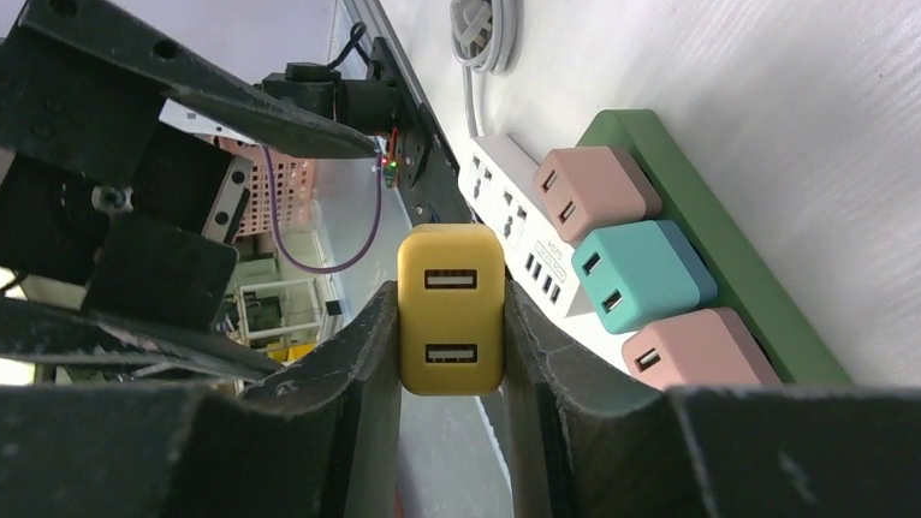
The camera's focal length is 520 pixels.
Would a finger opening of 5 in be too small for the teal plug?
No
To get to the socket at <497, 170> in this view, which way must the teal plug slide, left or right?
left
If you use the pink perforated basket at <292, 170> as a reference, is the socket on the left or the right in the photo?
right
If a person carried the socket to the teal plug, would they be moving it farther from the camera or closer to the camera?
closer
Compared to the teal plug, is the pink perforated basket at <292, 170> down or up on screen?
up
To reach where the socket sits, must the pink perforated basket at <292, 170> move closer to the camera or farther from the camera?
closer
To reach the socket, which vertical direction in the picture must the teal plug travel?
up
